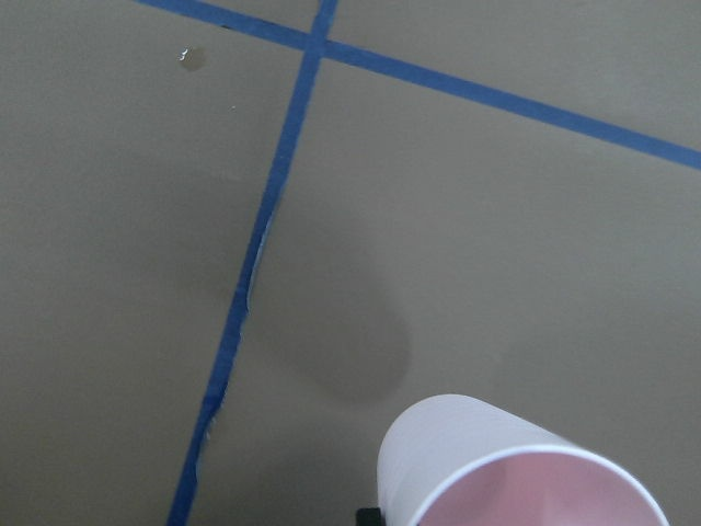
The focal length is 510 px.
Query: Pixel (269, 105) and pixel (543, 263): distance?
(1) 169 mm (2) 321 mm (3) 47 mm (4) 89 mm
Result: 1
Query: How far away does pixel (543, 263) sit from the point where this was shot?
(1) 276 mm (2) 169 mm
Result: 1
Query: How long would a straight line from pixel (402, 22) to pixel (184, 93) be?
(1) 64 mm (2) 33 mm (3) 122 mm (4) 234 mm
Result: 3
